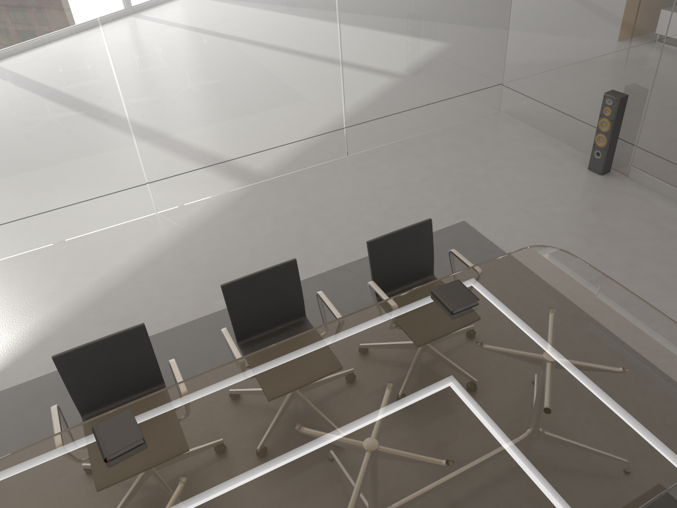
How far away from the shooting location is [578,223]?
457cm

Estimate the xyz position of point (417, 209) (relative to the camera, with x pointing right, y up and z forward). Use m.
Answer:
(0.66, 0.37, 4.88)

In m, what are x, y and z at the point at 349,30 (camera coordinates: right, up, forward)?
(0.09, 1.92, 5.04)

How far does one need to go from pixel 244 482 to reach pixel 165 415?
1.61ft

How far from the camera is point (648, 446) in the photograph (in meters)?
2.17

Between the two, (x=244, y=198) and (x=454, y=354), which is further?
(x=244, y=198)

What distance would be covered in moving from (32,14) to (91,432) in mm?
2980

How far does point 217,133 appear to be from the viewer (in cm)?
498

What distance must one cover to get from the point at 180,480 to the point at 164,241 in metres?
2.84

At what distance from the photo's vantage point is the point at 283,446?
89.8 inches

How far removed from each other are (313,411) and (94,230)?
3292 mm

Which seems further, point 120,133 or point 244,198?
point 244,198

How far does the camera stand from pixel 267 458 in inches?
88.3

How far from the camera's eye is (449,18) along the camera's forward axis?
5.45 metres

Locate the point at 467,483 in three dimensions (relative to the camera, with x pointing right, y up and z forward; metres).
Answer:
(0.46, -0.82, 2.10)

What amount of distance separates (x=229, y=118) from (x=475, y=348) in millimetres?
3204

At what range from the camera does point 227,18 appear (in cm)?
452

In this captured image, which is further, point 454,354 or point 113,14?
point 113,14

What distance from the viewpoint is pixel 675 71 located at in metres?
4.37

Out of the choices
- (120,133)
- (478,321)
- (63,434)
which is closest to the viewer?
(63,434)

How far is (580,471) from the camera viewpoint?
211cm

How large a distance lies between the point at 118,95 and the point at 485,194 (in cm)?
306

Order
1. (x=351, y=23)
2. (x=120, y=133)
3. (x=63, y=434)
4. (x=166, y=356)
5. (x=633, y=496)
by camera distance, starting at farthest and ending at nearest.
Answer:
1. (x=351, y=23)
2. (x=120, y=133)
3. (x=166, y=356)
4. (x=63, y=434)
5. (x=633, y=496)
